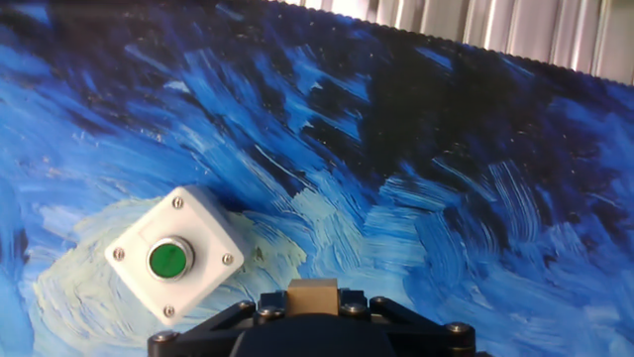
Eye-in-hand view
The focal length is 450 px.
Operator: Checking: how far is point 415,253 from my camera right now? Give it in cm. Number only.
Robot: 38.2
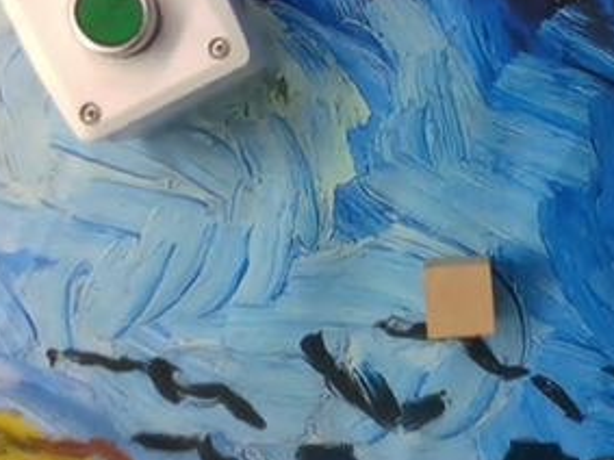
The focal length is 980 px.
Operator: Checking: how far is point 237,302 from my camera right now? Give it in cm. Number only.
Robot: 44.1
